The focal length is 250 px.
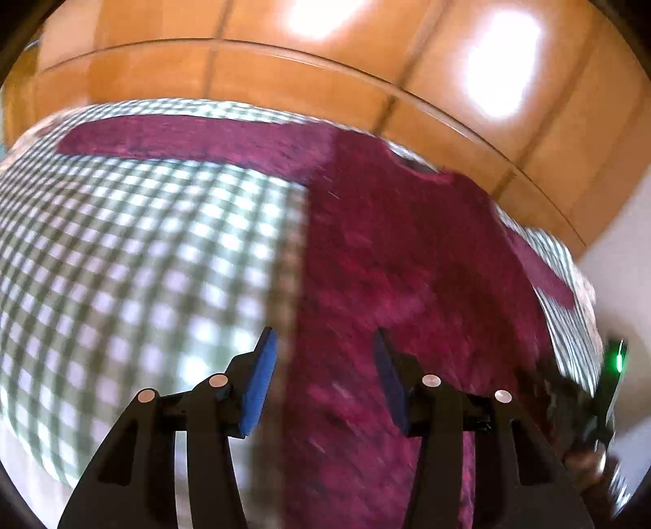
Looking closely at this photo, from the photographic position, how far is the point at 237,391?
0.071 m

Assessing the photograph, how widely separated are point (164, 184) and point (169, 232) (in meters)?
0.079

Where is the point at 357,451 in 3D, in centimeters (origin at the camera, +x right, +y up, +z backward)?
(1.7, -10.4, -11.7)

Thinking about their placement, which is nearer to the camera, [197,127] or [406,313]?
[406,313]

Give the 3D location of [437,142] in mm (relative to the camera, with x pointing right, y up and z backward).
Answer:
(238, 281, -453)

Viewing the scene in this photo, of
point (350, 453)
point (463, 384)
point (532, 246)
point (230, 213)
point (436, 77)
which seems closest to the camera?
point (350, 453)

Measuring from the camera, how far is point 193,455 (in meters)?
0.043

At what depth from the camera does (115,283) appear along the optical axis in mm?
138

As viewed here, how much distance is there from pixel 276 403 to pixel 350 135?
37.2cm

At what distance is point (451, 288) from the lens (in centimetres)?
22.0

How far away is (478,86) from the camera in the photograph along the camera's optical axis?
32.8 cm

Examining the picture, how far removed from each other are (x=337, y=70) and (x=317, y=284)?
1.374 ft

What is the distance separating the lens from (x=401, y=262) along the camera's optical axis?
216 mm

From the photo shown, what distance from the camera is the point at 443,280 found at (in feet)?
0.725

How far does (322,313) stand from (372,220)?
0.115 m

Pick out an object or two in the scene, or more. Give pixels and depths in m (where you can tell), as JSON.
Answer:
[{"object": "green light", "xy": [618, 362]}, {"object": "green-and-white checked cloth", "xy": [135, 261], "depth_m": 0.155}]

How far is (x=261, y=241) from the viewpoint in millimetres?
202

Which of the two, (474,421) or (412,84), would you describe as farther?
(412,84)
